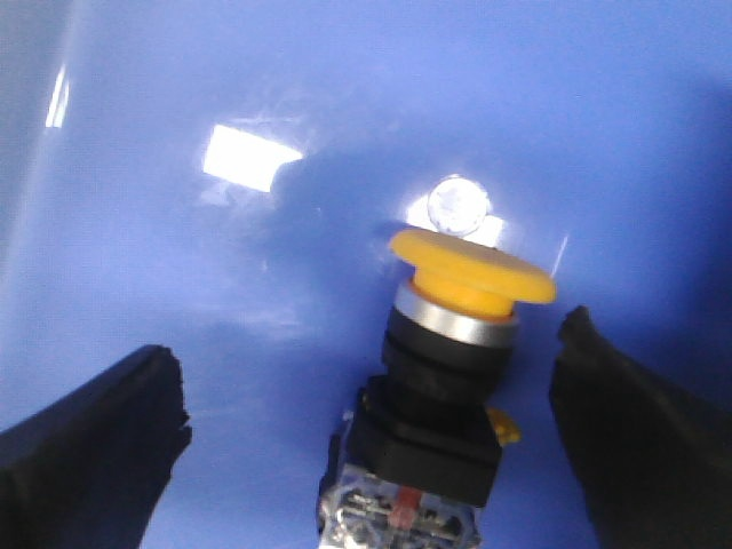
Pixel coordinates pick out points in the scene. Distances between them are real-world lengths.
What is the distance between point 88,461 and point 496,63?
0.421 feet

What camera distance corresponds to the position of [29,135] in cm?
14.5

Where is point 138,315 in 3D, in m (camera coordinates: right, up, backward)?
(-0.061, -0.018, -0.151)

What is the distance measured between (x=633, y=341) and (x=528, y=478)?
0.154 feet

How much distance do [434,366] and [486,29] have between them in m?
0.089

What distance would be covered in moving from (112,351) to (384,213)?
0.082 metres

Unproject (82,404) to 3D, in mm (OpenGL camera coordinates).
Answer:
(-40, -22, -79)

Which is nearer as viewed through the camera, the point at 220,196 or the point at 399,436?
the point at 399,436

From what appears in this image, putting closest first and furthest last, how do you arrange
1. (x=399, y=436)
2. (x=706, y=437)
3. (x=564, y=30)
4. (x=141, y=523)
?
(x=706, y=437)
(x=141, y=523)
(x=399, y=436)
(x=564, y=30)

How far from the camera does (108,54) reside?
0.147m

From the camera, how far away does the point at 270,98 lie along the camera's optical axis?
14.9 centimetres

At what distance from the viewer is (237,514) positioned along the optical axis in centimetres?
15.5

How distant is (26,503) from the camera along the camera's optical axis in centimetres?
6.3

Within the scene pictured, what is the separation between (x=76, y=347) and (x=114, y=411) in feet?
0.266

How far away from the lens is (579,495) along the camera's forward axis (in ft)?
0.509

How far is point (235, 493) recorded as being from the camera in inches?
6.10

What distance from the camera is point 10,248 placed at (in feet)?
0.486

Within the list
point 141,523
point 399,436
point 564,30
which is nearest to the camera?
point 141,523

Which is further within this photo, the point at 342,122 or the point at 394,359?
the point at 342,122

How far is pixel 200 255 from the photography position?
5.95 inches

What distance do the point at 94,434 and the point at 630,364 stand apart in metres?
0.079

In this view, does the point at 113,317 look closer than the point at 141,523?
No

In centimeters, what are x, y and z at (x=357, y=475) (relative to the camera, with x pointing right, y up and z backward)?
(-0.2, -5.0, -12.5)
